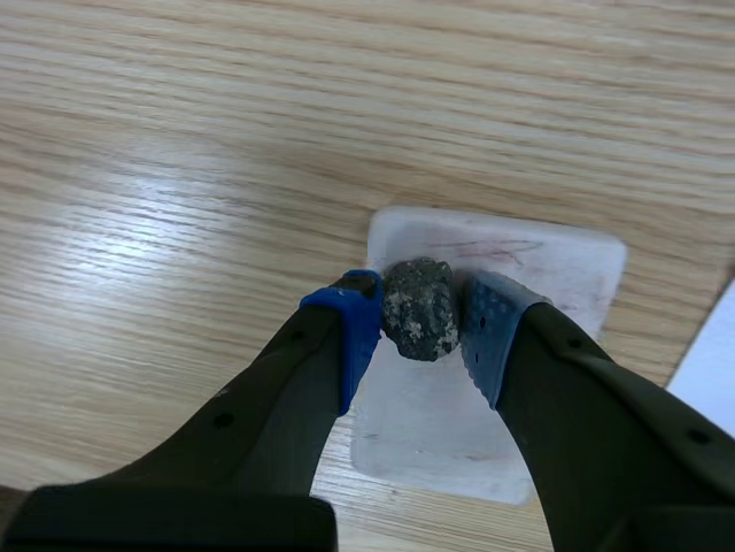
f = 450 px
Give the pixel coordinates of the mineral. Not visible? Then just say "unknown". (420, 300)
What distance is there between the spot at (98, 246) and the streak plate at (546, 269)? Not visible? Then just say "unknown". 138 mm
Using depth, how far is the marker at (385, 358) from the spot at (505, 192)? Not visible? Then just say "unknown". unknown
